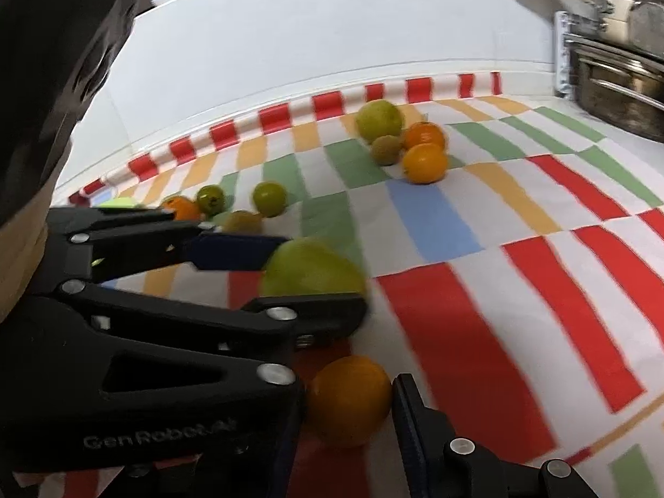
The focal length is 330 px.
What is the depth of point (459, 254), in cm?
18.8
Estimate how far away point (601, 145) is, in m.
0.255
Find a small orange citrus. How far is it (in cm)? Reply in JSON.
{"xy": [350, 401], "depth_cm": 10.5}
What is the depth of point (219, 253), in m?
0.141
